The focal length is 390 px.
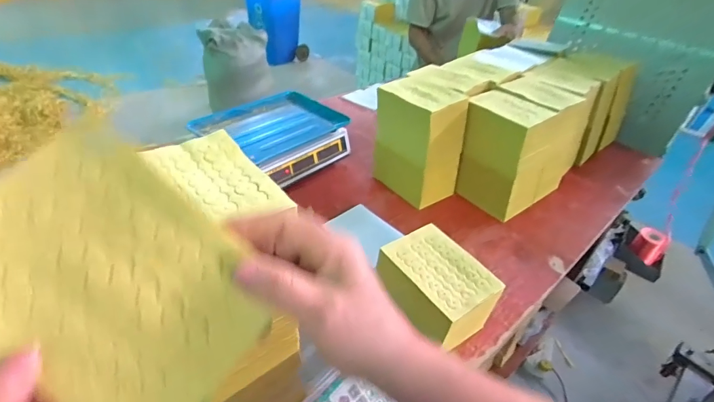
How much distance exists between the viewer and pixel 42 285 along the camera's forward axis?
205 millimetres

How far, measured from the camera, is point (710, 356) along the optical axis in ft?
4.715

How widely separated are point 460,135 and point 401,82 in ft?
0.576

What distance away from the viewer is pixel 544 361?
4.930 feet

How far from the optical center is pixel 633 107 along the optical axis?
4.098 ft

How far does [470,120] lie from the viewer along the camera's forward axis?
81.9 centimetres

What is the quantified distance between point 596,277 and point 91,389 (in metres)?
1.976

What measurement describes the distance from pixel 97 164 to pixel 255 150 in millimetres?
639

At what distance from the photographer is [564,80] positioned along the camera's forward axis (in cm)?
96.7

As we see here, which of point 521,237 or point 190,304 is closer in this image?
point 190,304

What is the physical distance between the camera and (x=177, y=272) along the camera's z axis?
228 millimetres

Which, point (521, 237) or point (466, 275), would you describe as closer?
point (466, 275)

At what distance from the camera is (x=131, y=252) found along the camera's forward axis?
0.729ft

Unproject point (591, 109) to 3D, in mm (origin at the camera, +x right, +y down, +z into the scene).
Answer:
(564, -221, 935)

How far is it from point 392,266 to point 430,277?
5.9 cm

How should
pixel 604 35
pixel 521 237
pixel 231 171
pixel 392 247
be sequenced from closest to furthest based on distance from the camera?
pixel 231 171
pixel 392 247
pixel 521 237
pixel 604 35

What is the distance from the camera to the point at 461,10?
59.34 inches

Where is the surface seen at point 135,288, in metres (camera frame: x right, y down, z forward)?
(-0.124, 0.049, 0.219)

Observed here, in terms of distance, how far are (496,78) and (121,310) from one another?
894 mm

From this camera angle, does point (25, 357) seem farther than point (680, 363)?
No

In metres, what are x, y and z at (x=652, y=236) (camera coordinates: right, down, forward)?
(1.393, 0.165, 1.837)

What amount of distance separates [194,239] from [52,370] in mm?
92

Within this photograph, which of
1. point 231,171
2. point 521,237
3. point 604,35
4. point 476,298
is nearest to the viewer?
point 231,171
